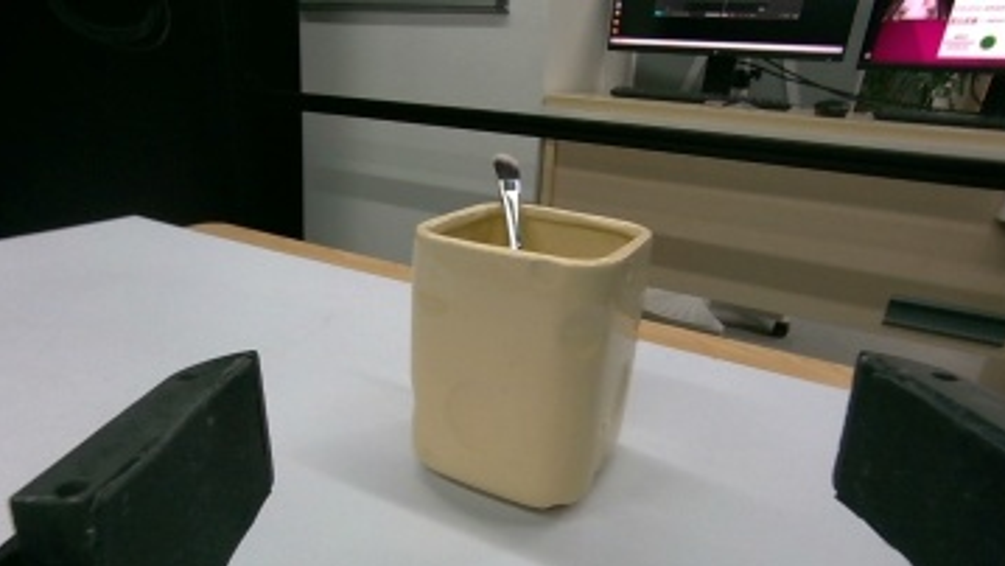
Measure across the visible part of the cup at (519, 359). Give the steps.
Real span ~ 13.0 cm
Edges: (504, 498), (536, 208)
Span in pixels = sqrt((536 - 504)**2 + (498 - 208)**2) = 292 px
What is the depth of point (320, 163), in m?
1.823
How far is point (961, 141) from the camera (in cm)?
108.4
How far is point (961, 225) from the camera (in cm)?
112.6
